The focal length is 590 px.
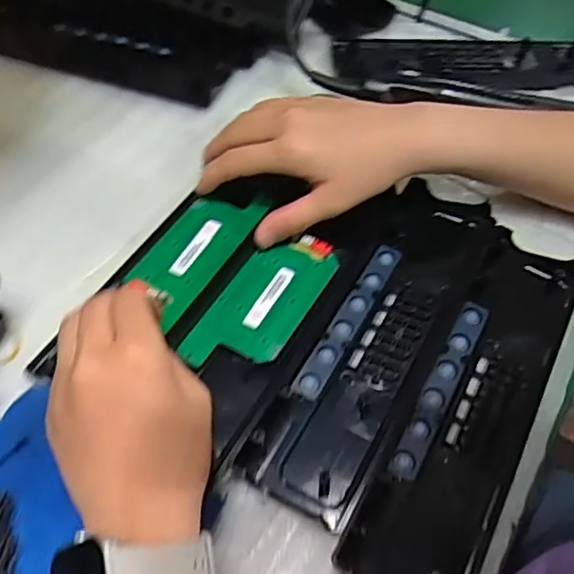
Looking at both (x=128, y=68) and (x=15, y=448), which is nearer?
(x=15, y=448)

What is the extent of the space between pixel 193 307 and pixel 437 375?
0.158 m

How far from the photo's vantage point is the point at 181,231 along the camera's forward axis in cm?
41.0

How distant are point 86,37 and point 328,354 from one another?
0.388 metres

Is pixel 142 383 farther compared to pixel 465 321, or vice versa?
pixel 465 321

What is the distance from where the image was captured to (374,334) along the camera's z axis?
0.369 meters

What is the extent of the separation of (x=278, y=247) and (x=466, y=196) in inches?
5.95

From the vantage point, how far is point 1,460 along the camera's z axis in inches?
12.52

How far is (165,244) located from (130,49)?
23.0cm

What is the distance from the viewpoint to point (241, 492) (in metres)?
0.321

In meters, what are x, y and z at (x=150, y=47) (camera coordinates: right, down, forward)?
(-0.123, -0.217, 0.529)

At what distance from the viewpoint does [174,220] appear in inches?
16.38

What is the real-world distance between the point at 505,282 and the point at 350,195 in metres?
0.117

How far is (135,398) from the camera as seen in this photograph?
259 millimetres

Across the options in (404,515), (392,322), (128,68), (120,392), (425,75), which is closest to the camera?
(120,392)

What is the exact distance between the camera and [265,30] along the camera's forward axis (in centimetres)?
51.0

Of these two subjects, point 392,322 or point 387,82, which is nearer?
point 392,322

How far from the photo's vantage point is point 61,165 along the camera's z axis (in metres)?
0.450

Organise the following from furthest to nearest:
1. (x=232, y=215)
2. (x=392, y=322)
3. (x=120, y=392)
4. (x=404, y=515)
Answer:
(x=232, y=215), (x=392, y=322), (x=404, y=515), (x=120, y=392)

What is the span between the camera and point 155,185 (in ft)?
1.430

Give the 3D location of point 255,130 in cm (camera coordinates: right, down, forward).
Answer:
(-2.1, -10.5, 39.4)

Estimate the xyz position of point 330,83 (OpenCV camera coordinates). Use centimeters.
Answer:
(3.5, -16.4, 47.2)

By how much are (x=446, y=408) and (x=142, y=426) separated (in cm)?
17.9
